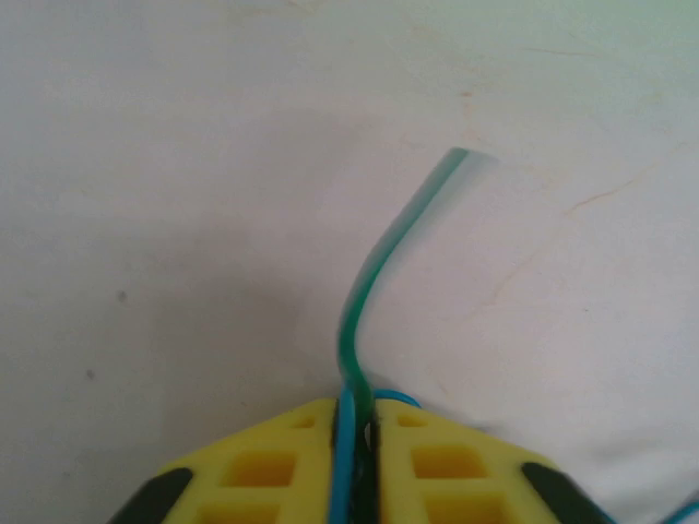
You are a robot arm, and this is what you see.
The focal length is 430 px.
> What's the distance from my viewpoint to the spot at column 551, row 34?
about 5.1 inches
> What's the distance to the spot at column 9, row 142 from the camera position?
about 3.4 inches
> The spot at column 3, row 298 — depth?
about 3.3 inches
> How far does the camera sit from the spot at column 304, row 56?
about 4.2 inches
